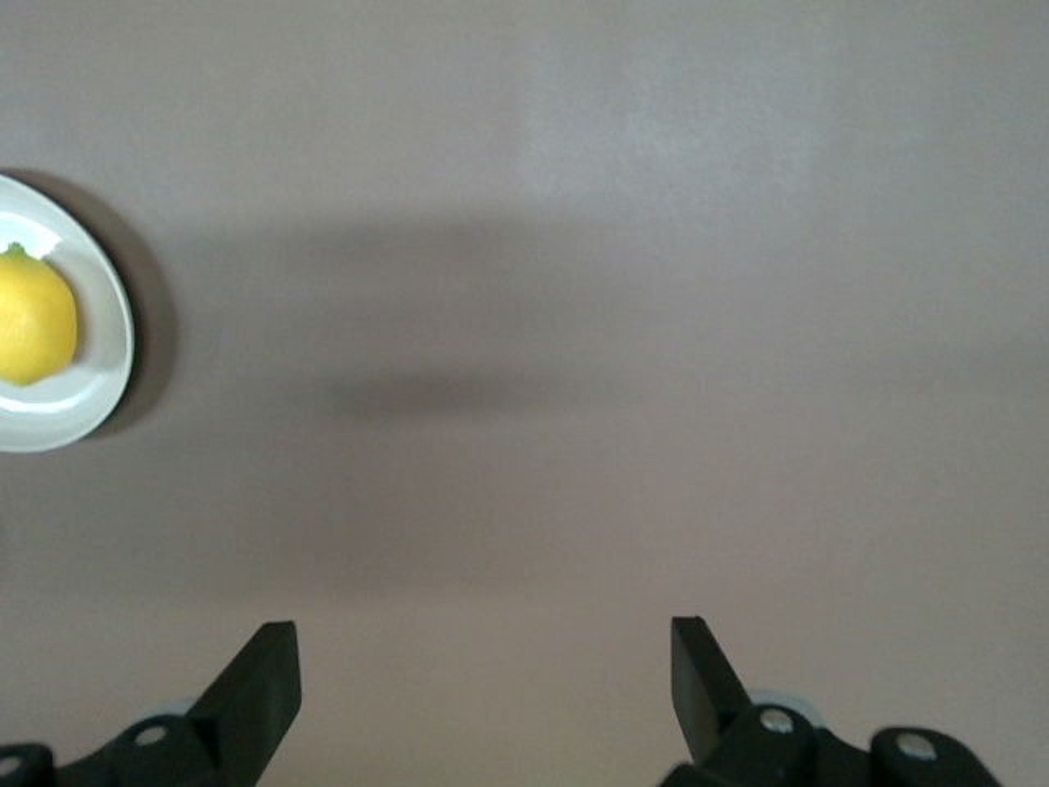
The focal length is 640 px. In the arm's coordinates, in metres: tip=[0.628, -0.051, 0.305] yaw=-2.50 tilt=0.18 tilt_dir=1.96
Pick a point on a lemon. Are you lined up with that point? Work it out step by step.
Lemon: pixel (38, 307)
Where the gripper would land: (528, 356)
Offset right in the image ~ -0.318 m
Offset up in the image ~ 0.044 m
Image right, in the arm's axes = (cos(yaw), sin(yaw)) = (cos(-2.50), sin(-2.50)) = (-0.801, -0.598)
Image up, in the arm's axes = (-sin(yaw), cos(yaw)) = (0.598, -0.801)
Move = offset right * image right + offset up * image up = -0.318 * (-0.801, -0.598) + 0.044 * (0.598, -0.801) = (0.281, 0.155) m
New position = tip + move = (0.628, -0.051) + (0.281, 0.155) = (0.909, 0.104) m
Length of the move = sqrt(0.281**2 + 0.155**2) = 0.321 m
Lined up (within 0.02 m)? 0.321 >= 0.02, so no
